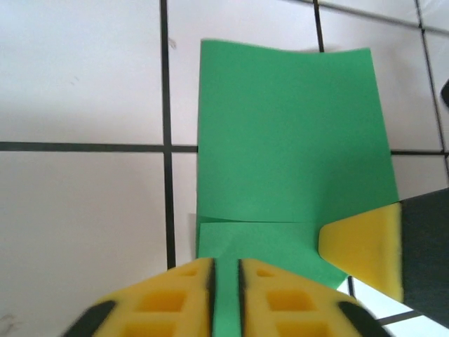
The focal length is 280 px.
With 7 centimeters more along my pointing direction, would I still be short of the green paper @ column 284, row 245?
No.
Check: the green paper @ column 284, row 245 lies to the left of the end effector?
No.
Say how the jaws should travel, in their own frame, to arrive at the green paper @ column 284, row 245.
Right: 3.0 centimeters, down: 2.7 centimeters, forward: 4.3 centimeters.
